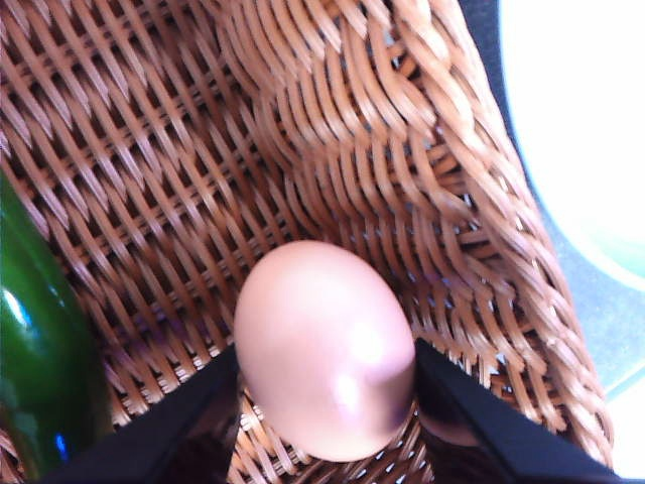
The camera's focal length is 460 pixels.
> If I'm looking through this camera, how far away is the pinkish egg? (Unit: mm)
~101mm.
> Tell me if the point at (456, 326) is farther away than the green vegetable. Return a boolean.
True
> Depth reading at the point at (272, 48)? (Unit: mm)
~112mm.
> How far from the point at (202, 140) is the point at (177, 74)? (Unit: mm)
~18mm.
